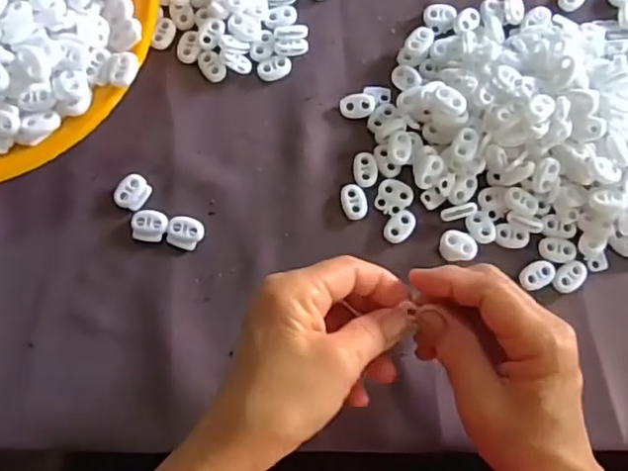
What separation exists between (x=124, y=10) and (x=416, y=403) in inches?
11.70

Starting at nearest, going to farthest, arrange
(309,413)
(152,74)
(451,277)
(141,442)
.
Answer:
(309,413), (451,277), (141,442), (152,74)

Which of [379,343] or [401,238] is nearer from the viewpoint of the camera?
[379,343]

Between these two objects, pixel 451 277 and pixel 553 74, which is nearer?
pixel 451 277

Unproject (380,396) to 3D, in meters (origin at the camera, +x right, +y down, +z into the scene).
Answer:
(0.039, 0.095, 0.363)

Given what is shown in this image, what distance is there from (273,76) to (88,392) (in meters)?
0.23

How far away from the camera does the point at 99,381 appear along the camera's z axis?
358 millimetres

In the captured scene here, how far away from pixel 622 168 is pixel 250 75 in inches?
9.52

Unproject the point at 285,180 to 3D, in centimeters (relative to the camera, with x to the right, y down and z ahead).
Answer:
(-1.8, -3.5, 39.0)

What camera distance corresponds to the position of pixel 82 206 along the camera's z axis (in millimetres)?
383

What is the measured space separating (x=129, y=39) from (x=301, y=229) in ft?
0.51

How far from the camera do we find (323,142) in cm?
39.6

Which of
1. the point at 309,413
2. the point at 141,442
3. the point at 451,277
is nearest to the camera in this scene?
the point at 309,413

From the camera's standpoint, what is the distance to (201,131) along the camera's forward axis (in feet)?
1.30

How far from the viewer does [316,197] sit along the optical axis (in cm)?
38.8

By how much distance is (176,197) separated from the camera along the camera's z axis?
1.266 ft

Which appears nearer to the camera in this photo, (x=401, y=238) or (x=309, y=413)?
(x=309, y=413)

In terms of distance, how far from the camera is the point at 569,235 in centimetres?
38.4

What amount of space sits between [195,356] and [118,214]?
0.10 m

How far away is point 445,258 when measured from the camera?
0.38 metres

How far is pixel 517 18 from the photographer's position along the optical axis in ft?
1.36

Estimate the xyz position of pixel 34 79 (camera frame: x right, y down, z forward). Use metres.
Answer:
(-0.159, -0.089, 0.347)

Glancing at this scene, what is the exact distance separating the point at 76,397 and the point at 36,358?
0.03 metres
